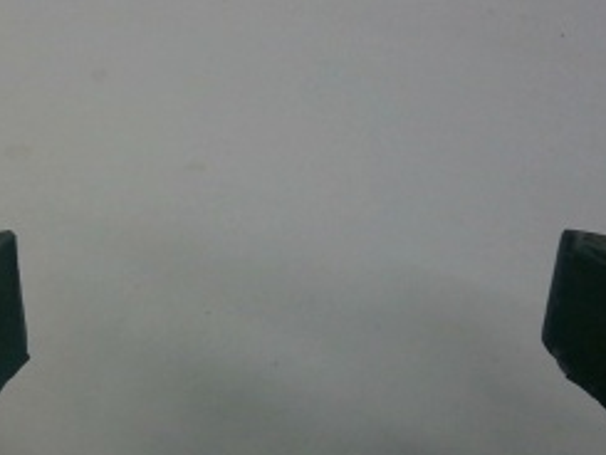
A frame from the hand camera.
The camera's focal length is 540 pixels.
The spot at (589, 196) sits 6.9 in from the camera.
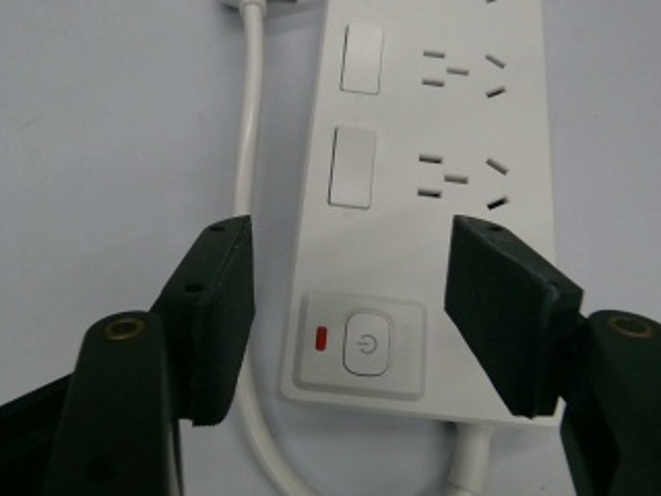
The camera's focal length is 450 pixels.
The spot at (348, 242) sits 5.6 in from the camera.
